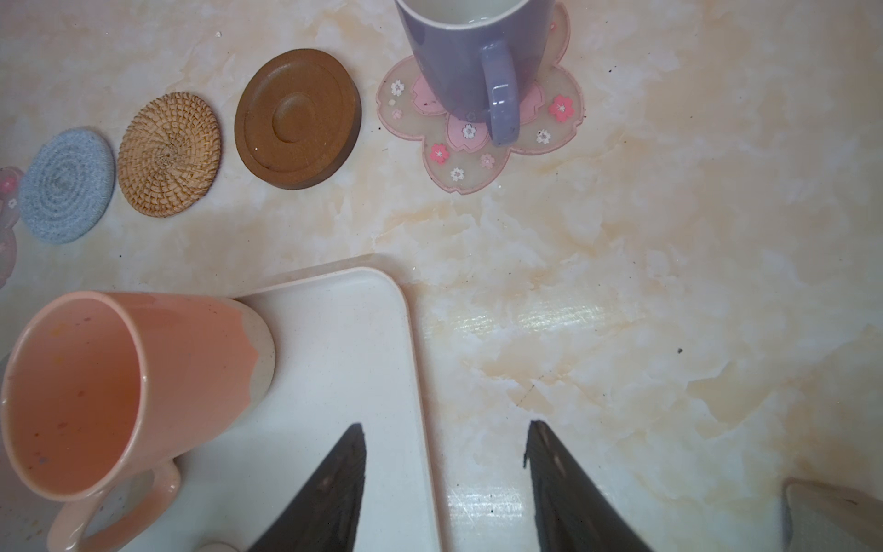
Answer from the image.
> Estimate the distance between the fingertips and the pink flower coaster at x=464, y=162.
Approx. 0.183 m
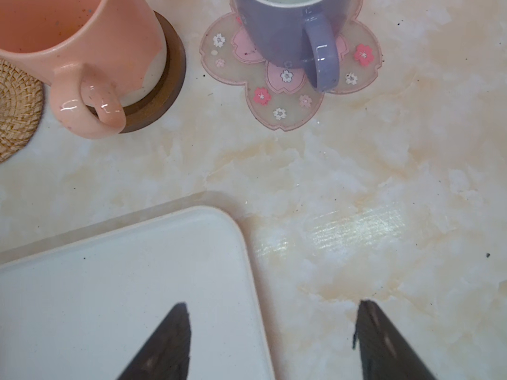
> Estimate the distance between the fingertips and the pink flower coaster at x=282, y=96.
Approx. 0.191 m
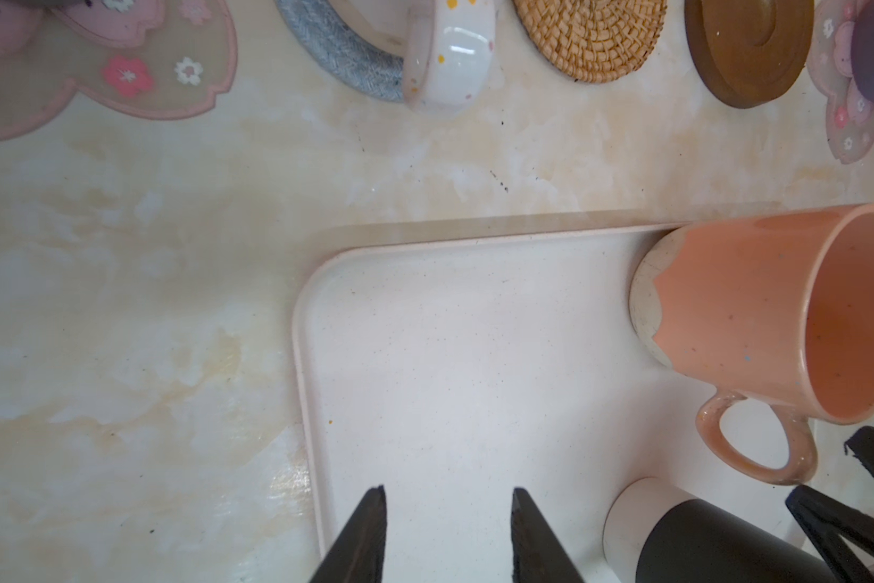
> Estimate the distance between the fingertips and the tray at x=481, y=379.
Approx. 0.107 m
